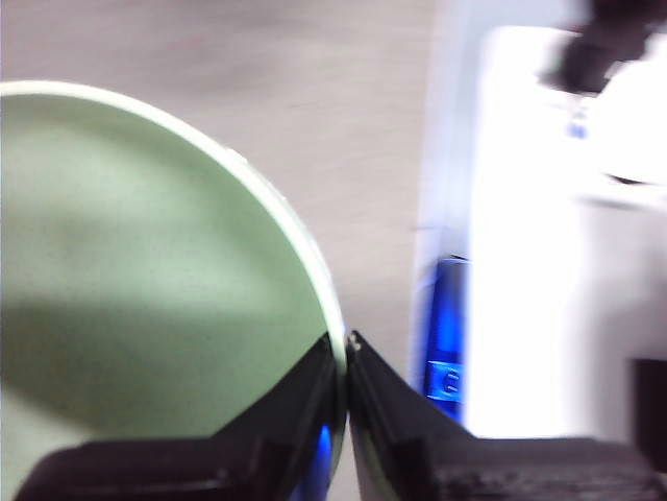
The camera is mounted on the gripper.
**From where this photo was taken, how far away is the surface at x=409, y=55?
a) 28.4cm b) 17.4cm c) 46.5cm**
c

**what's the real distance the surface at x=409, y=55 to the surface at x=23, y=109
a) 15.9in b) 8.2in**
a

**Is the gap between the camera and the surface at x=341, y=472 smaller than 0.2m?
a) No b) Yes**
a

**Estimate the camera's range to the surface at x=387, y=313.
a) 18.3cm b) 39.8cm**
b

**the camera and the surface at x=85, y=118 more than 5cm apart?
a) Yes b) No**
a

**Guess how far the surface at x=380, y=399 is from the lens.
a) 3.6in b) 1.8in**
a

